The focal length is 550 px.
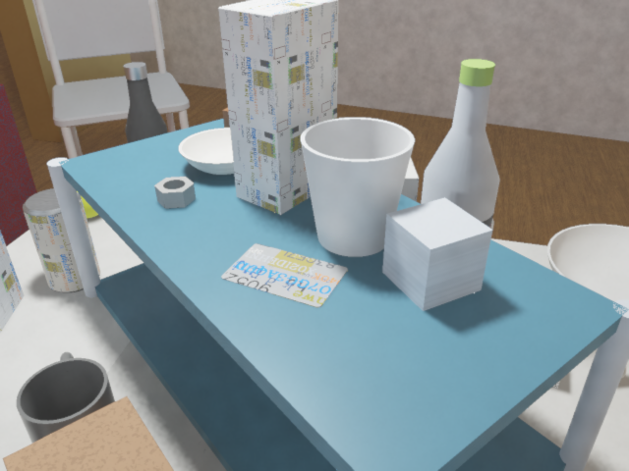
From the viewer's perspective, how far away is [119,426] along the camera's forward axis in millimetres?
443

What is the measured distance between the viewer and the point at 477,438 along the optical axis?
0.306 metres

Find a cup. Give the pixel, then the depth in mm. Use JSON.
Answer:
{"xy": [355, 184], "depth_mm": 408}

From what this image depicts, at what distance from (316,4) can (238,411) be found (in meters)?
0.375

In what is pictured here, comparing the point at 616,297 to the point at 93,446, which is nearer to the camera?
the point at 93,446

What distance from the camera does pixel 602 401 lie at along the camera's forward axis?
432mm

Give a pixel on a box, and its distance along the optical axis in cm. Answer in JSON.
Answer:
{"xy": [277, 91], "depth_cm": 45.2}

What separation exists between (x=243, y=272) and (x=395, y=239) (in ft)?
0.401

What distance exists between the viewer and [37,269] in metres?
0.759

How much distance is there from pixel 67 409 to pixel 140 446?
0.140 metres

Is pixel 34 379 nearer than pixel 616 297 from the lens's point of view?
Yes

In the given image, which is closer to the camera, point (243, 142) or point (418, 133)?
point (243, 142)

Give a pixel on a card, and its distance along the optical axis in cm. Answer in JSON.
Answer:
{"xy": [286, 275], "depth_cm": 43.3}

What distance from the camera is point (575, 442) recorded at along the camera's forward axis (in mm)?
464

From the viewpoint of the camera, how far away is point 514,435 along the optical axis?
506 millimetres

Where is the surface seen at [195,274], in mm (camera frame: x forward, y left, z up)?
(436, 94, -31)

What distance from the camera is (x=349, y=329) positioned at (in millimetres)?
381

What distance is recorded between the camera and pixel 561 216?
2130mm

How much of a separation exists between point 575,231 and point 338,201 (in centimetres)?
47.1

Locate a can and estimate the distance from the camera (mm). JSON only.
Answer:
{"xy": [54, 241], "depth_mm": 668}

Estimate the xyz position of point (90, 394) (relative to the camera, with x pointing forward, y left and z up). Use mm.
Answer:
(524, 212, -151)
